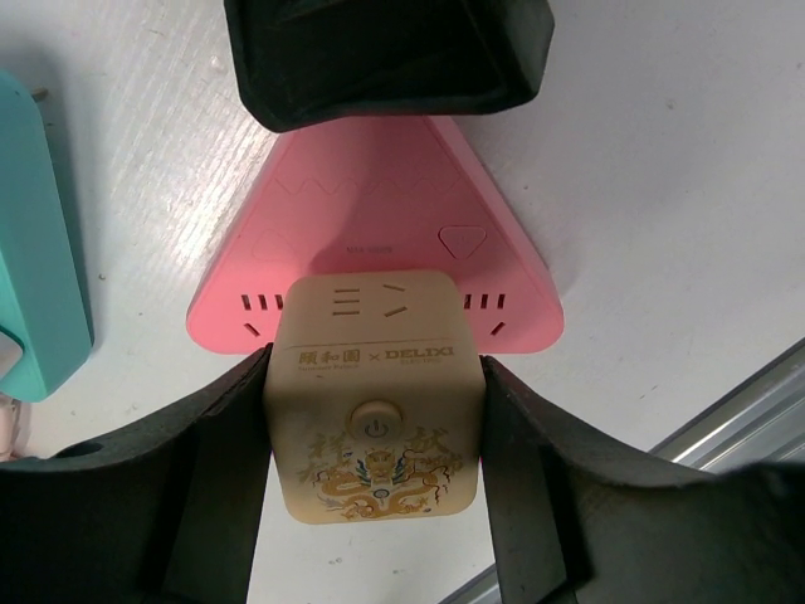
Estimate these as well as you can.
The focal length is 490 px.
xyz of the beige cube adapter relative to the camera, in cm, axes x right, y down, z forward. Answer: -0.6, 1.9, 11.7
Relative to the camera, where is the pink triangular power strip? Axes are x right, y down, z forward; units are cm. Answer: -1.4, -3.6, 16.0
